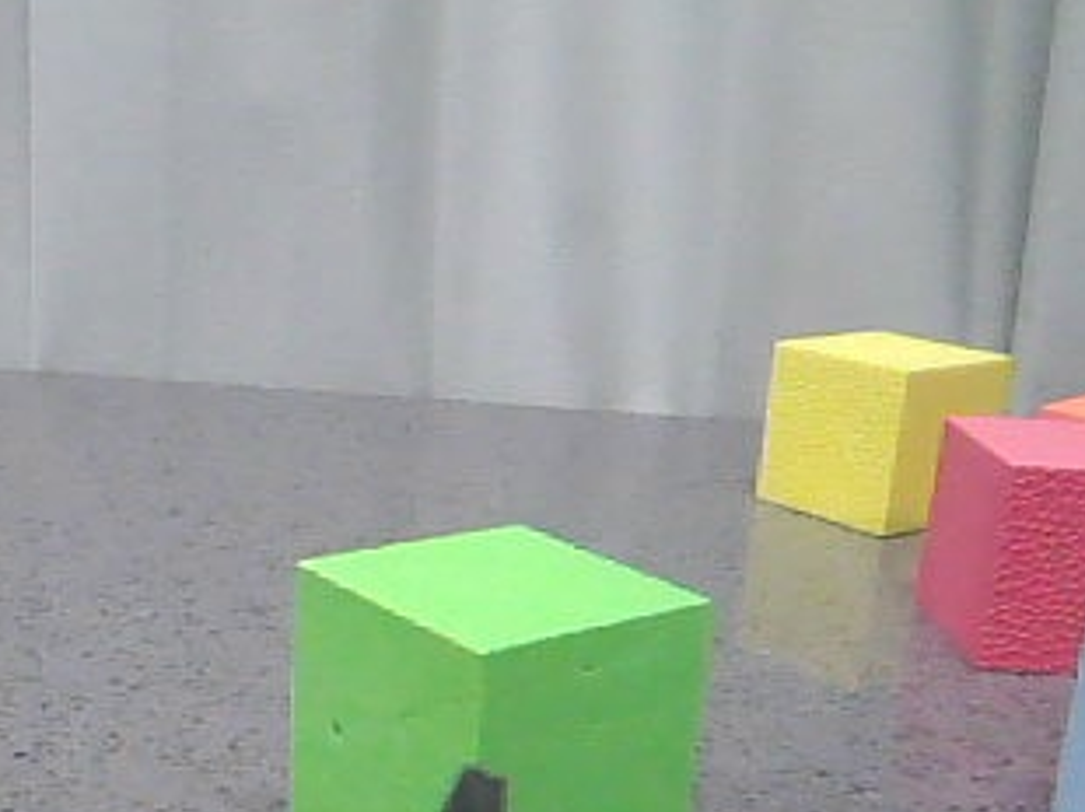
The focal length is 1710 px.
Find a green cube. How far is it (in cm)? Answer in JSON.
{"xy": [498, 722], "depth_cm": 30.8}
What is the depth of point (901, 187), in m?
0.743
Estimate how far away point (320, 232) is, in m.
0.760
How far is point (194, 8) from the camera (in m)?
0.729
